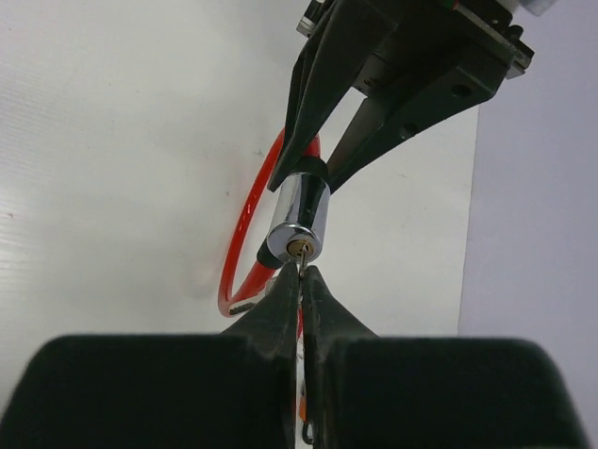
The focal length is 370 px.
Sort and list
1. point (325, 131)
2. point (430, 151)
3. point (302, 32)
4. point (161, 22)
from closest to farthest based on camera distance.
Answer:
1. point (302, 32)
2. point (161, 22)
3. point (325, 131)
4. point (430, 151)

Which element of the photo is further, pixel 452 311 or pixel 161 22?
pixel 452 311

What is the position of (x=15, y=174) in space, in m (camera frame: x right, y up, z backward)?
(-0.216, 0.038, -0.281)

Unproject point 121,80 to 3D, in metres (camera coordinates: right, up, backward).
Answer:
(-0.157, 0.127, -0.327)

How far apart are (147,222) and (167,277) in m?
0.055

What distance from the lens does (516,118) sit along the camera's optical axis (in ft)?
2.068

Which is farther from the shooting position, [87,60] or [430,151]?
[430,151]

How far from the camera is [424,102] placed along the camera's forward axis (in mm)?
154

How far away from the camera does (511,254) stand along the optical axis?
1.933 ft

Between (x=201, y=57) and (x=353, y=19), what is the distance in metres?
0.282

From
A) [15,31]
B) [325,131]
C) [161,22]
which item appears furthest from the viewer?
[325,131]

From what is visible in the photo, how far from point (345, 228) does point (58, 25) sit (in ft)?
1.162

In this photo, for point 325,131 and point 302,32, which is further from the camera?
point 325,131

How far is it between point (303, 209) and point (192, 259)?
22.7cm

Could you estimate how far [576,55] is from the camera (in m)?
0.572

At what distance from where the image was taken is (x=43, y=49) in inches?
11.59

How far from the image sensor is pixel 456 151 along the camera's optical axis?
0.642 m

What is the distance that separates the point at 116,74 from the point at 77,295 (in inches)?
7.58

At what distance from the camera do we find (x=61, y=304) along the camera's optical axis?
11.65 inches

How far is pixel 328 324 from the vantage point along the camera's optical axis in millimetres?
85

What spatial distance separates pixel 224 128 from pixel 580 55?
571 millimetres

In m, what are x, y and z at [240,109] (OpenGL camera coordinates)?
(-0.062, 0.122, -0.395)

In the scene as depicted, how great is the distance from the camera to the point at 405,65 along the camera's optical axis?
16.9 centimetres
